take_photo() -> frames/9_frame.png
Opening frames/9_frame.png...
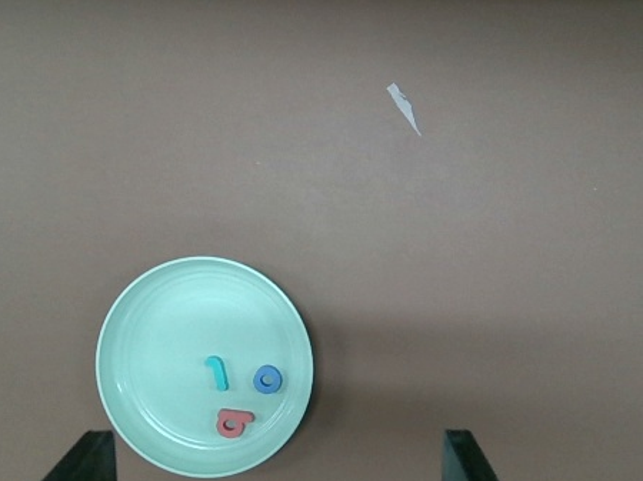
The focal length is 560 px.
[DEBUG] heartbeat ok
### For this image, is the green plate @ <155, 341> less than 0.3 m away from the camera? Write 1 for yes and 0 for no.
0

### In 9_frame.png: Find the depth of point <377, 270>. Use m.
0.507 m

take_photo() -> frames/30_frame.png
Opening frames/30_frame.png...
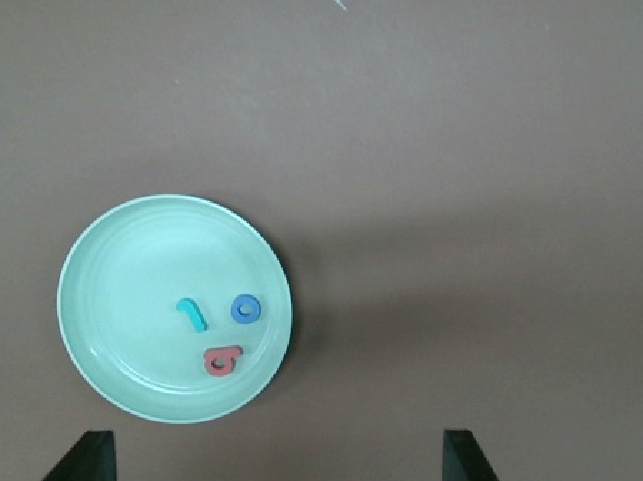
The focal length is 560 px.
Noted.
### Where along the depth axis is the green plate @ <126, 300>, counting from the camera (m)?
0.483 m

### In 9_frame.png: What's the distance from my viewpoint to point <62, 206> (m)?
0.531 m

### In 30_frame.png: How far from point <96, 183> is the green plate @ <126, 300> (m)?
0.105 m

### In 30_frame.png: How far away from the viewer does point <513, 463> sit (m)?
0.504 m

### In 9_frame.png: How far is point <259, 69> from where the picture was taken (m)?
0.514 m

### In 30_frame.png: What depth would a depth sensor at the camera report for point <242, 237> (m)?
0.466 m

